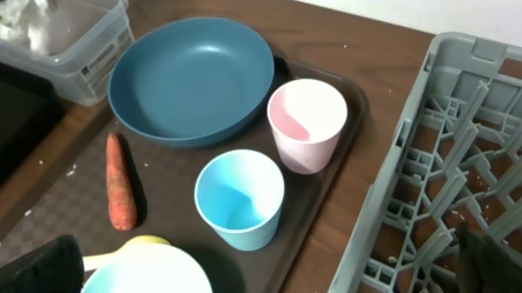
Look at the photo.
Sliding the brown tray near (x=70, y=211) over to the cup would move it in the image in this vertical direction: up.
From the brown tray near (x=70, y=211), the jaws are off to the right as seen in the photo.
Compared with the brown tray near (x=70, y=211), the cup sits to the right in the photo.
